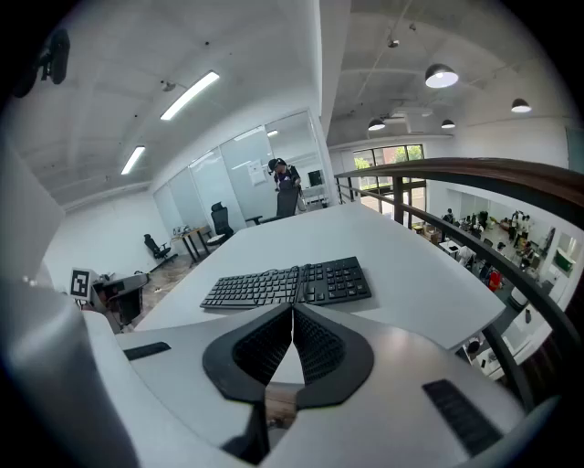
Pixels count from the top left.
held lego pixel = No held lego in this image.
keyboard visible = True.
